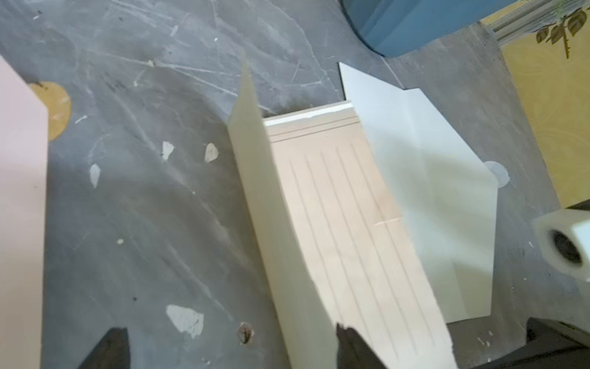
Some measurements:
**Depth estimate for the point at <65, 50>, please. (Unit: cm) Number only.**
16.1

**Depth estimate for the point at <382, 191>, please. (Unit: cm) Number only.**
22.6

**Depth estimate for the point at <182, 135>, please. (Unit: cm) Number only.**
20.0

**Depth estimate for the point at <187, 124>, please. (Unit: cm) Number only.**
20.4

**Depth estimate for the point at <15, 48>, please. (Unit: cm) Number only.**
14.4

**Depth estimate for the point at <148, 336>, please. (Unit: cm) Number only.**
15.9

